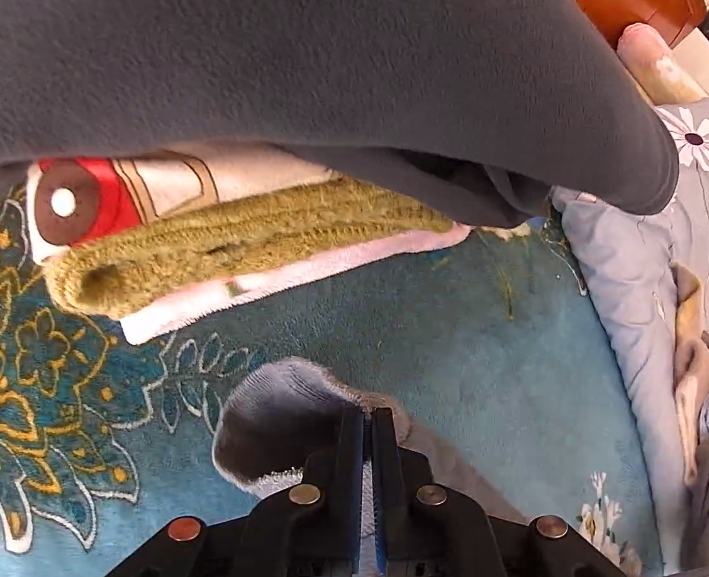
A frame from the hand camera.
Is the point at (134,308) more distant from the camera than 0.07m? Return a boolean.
True

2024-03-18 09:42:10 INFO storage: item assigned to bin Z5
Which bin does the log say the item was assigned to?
Bin Z5

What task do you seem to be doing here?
Picking up or folding fabric items

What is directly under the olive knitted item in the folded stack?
A pale pink and white cloth

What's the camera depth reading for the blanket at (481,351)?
0.298m.

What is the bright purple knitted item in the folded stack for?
The knitted item in the stack is not purple but olive or mustard green, and its purpose isn't clear.

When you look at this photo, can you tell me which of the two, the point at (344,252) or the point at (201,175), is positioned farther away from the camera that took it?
The point at (344,252).

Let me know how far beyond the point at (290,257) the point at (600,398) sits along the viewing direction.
0.171m.

